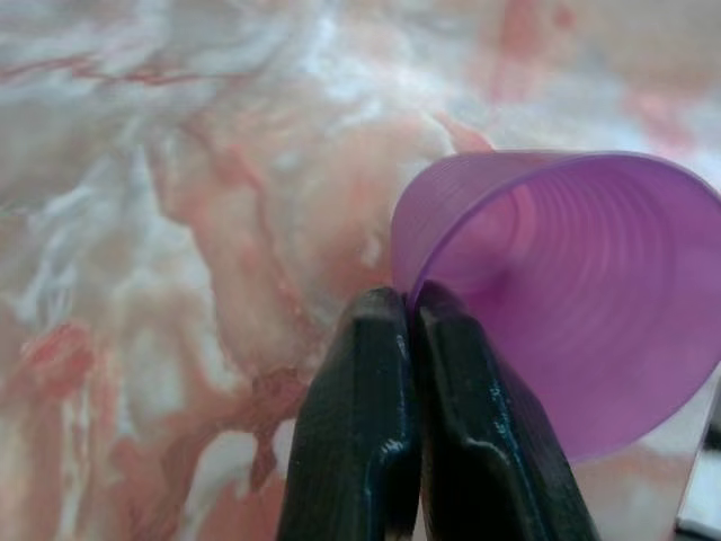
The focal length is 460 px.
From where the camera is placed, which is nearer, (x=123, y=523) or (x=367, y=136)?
(x=123, y=523)

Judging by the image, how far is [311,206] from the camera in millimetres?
210

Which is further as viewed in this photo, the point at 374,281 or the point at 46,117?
the point at 46,117

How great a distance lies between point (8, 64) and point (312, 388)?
0.373 meters

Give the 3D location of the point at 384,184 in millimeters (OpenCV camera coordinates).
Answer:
(9, -39, 205)

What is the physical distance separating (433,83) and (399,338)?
7.28 inches

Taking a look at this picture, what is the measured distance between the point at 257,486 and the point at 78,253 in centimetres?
15.2

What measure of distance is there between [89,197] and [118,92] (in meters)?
0.073

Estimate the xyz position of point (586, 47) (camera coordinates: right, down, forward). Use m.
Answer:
(0.103, -0.103, 0.208)

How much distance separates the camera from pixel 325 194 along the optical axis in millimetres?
211

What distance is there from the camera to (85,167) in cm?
25.4

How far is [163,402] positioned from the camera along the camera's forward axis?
19.0 centimetres

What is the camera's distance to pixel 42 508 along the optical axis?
0.185 m

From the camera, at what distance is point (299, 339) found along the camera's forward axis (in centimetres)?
18.9

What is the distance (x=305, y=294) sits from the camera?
19.5 cm

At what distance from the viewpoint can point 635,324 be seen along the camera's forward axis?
126mm

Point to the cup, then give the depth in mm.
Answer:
[576, 293], 150 mm

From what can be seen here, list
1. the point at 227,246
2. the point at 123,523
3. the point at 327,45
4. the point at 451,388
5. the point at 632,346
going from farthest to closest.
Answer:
the point at 327,45 > the point at 227,246 > the point at 123,523 > the point at 632,346 > the point at 451,388
